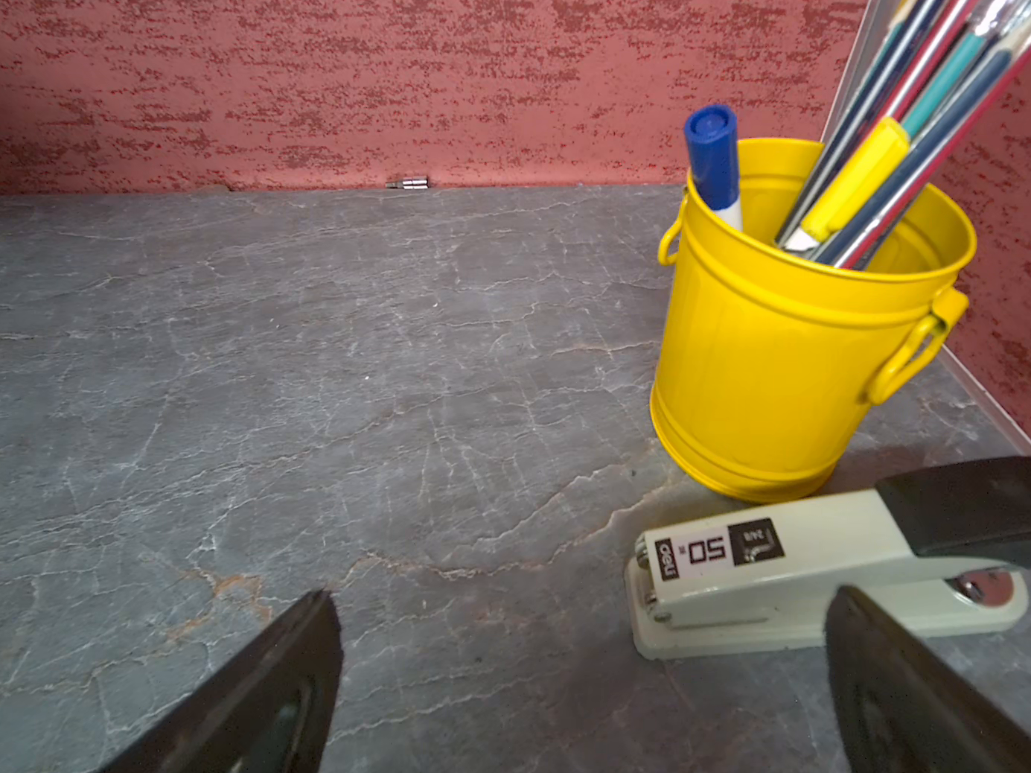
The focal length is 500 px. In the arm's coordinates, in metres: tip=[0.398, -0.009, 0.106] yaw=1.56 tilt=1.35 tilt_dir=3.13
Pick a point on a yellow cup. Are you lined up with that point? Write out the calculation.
Yellow cup: at (773, 377)
Spot straight below the gripper: (573, 764)
Offset right in the picture ≈ 0.070 m
Offset up in the picture ≈ 0.089 m
Picture right, in the arm's axes = (cos(yaw), sin(yaw)) = (cos(1.56), sin(1.56)) = (0.011, 1.000)
Picture up, in the arm's axes = (-sin(yaw), cos(yaw)) = (-1.000, 0.011)
Move = offset right · picture right + offset up · picture up = 0.070 · (0.011, 1.000) + 0.089 · (-1.000, 0.011) = (-0.088, 0.071) m
New position = tip + move = (0.398, -0.009) + (-0.088, 0.071) = (0.310, 0.062) m
Distance to move = √((-0.088)² + 0.071²) = 0.113 m
Lined up (within 0.02 m)? 0.113 ≥ 0.02, so no
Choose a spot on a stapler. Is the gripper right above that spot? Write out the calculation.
Stapler: at (797, 569)
Spot straight below the gripper: (573, 764)
Offset right in the picture ≈ 0.071 m
Offset up in the picture ≈ 0.039 m
Picture right, in the arm's axes = (cos(yaw), sin(yaw)) = (cos(1.56), sin(1.56)) = (0.011, 1.000)
Picture up, in the arm's axes = (-sin(yaw), cos(yaw)) = (-1.000, 0.011)
Move = offset right · picture right + offset up · picture up = 0.071 · (0.011, 1.000) + 0.039 · (-1.000, 0.011) = (-0.038, 0.071) m
New position = tip + move = (0.398, -0.009) + (-0.038, 0.071) = (0.360, 0.062) m
Distance to move = √((-0.038)² + 0.071²) = 0.081 m
Lined up (within 0.02 m)? 0.081 ≥ 0.02, so no
